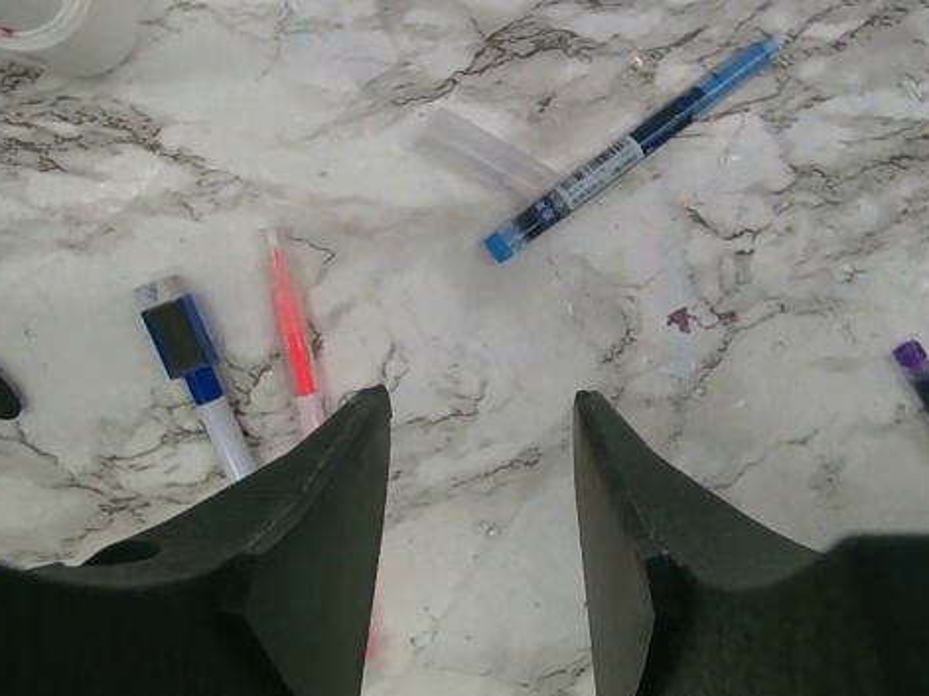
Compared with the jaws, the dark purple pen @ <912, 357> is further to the right in the image.
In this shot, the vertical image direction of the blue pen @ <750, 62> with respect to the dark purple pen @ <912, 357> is up.
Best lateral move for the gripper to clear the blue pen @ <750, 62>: left.
